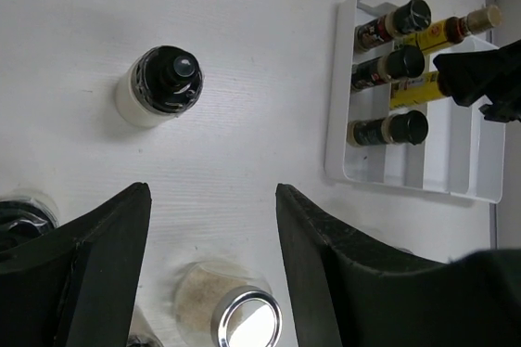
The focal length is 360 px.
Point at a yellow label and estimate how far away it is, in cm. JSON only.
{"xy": [419, 90], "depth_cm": 48.2}
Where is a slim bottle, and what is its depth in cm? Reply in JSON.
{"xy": [445, 33], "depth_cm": 46.4}
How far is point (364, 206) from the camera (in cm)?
53.3
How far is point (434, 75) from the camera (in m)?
0.46
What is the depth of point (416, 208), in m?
0.58
